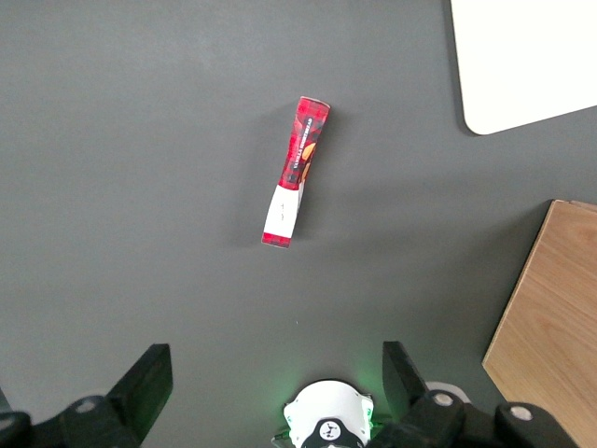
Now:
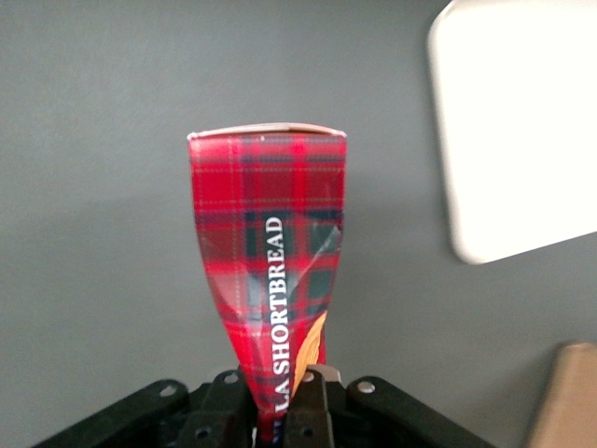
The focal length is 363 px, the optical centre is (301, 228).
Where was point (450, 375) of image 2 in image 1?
[461, 217]
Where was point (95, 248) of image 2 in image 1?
[237, 125]
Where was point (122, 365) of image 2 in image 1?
[252, 197]
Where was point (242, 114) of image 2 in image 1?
[322, 36]
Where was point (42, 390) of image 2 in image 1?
[210, 210]
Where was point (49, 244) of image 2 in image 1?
[213, 123]
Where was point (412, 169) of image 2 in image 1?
[435, 68]
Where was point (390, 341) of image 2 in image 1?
[418, 189]
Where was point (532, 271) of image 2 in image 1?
[527, 142]
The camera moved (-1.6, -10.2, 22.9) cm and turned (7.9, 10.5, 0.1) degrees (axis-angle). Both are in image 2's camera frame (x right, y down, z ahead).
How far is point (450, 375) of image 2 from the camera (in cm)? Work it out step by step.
In image 1: (461, 217)
Lens distortion: small
Corrected for the turn = (461, 217) rotated by (-7.9, -10.5, -0.1) degrees = (387, 266)
Disparity in y = 266 − 375 = -109 px
Pixels from centre = 266 − 228 = 38 px
Depth = (focal length × move down − pixels from centre × move ahead) ÷ disparity = (363 × (-10.2) − 38 × 22.9) ÷ (-109) = (-3702.6 − 870.2) ÷ (-109) = -4572.8 ÷ (-109) = 42.0 cm
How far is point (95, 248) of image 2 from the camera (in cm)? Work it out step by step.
In image 1: (237, 125)
Lens distortion: small
Corrected for the turn = (237, 125) rotated by (-7.9, -10.5, -0.1) degrees = (168, 174)
Disparity in y = 174 − 248 = -74 px
Pixels from centre = 174 − 228 = -54 px
Depth = (focal length × move down − pixels from centre × move ahead) ÷ disparity = (363 × (-10.2) − (-54) × 22.9) ÷ (-74) = (-3702.6 − (-1236.6)) ÷ (-74) = -2466 ÷ (-74) = 33.3 cm
